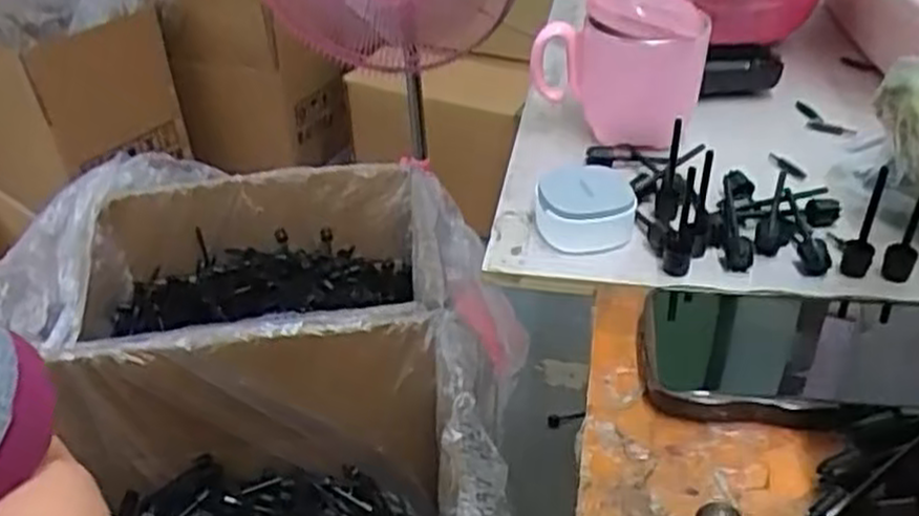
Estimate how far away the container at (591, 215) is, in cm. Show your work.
Opposite edges: (533, 209), (636, 209)
Physical size ≈ 6.0 cm
Apparent size = 636 − 533 = 103 px
Focal length ≈ 810 px
Distance = focal length × physical size ÷ apparent size = 810 × 6.0 ÷ 103 = 47.2 cm
